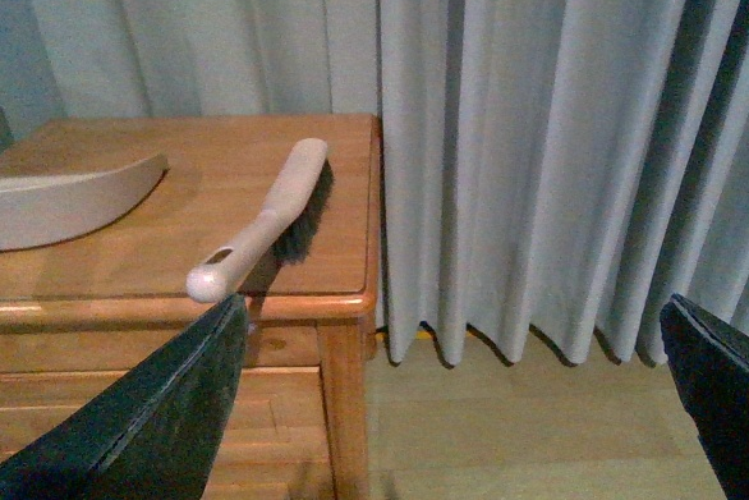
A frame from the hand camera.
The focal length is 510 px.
required lateral move for the brush located at (262, 221) ... Left.
viewer distance to the brush located at (262, 221) ... 0.388 meters.
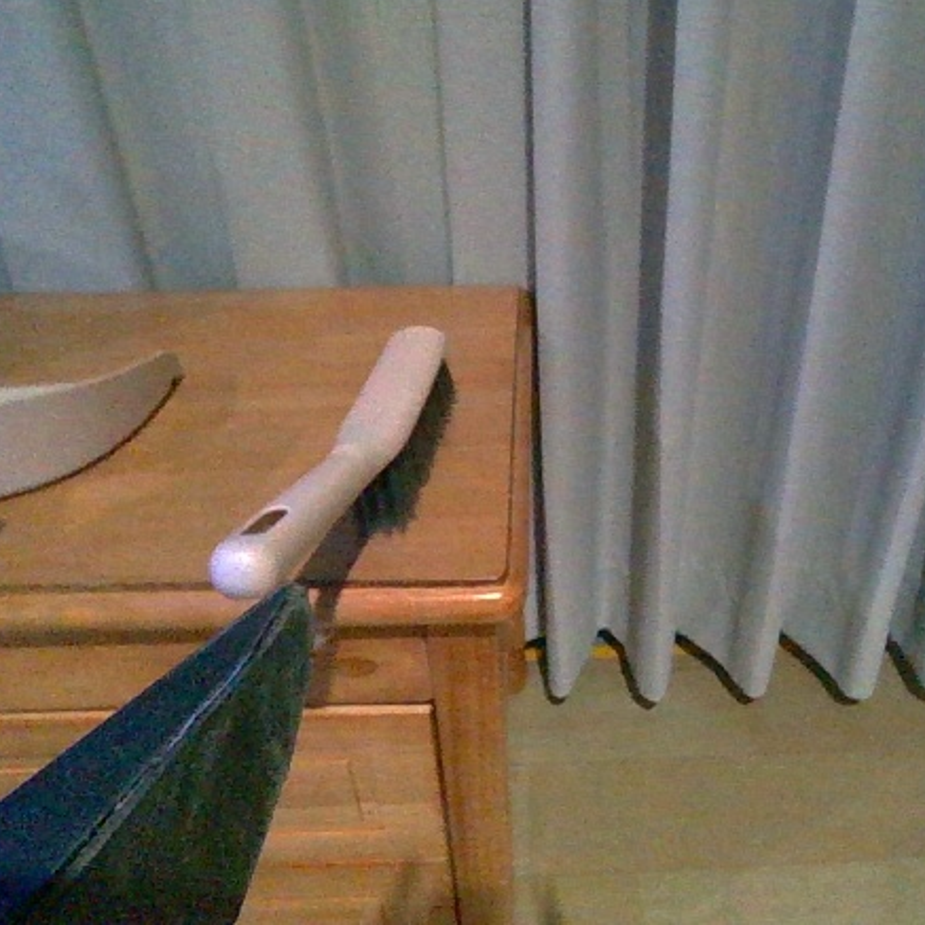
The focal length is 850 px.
required lateral move for the brush located at (337, 464) ... Left.
viewer distance to the brush located at (337, 464) ... 0.386 meters.
